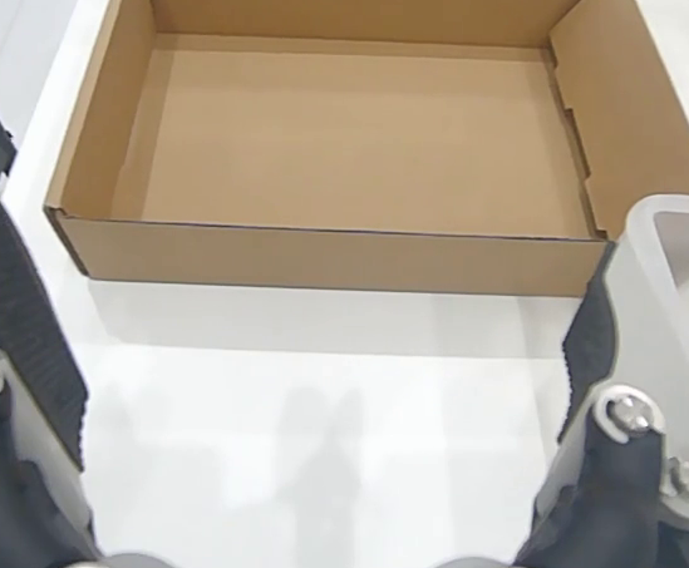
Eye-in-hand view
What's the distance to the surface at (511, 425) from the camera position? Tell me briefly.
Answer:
That's 30.5 cm.
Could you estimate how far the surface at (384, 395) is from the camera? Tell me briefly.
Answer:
Roughly 30.3 cm.
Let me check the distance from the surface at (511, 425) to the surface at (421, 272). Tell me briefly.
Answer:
Just about 8.4 cm.
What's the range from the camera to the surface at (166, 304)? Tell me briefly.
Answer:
That's 30.8 cm.
